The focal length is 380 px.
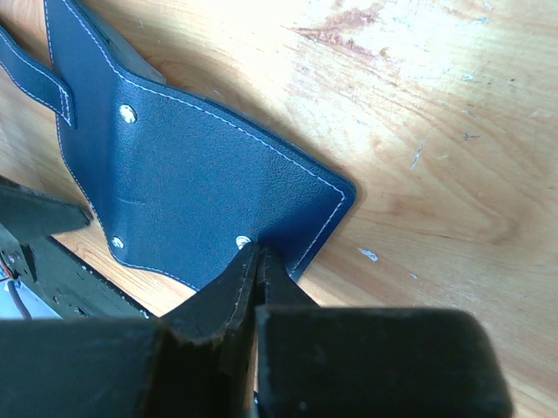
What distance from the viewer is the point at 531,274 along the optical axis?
100 millimetres

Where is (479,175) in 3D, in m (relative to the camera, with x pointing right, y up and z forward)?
(0.051, 0.009, 0.096)

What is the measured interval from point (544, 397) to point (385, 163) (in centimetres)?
8.8

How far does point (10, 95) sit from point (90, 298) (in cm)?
17.2

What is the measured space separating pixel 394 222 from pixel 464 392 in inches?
3.51

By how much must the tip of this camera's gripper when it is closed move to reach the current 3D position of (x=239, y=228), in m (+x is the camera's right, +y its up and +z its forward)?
(-0.008, 0.010, -0.003)

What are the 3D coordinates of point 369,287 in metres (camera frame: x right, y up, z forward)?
(0.032, -0.028, 0.135)

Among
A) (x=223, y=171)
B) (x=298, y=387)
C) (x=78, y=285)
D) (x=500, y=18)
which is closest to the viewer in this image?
(x=298, y=387)

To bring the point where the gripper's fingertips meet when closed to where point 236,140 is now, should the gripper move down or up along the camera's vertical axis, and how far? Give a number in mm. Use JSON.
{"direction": "up", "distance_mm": 40}

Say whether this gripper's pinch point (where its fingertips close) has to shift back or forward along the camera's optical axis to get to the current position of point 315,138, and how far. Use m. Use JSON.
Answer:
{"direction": "back", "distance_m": 0.031}

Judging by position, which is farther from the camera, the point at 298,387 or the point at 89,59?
the point at 89,59

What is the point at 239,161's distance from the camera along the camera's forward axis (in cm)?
13.0

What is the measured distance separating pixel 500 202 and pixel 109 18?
0.497 feet

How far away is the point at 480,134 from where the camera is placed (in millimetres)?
91

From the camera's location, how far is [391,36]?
92mm

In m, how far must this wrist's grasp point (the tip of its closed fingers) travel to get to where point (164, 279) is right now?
0.097

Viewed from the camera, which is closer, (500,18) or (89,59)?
(500,18)

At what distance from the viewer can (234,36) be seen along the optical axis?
11.7 cm

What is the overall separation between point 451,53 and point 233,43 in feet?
0.215

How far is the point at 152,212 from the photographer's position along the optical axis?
0.533 ft

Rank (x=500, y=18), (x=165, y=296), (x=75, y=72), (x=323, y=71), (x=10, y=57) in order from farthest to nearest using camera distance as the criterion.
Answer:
(x=165, y=296) > (x=10, y=57) > (x=75, y=72) > (x=323, y=71) > (x=500, y=18)

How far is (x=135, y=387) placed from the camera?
3.2cm

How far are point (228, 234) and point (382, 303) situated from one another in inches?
2.52

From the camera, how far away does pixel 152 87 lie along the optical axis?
129 mm

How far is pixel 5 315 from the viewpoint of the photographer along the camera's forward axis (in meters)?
0.579

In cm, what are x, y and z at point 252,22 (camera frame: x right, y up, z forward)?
(-0.8, 5.6, 11.1)

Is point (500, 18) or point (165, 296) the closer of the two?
point (500, 18)
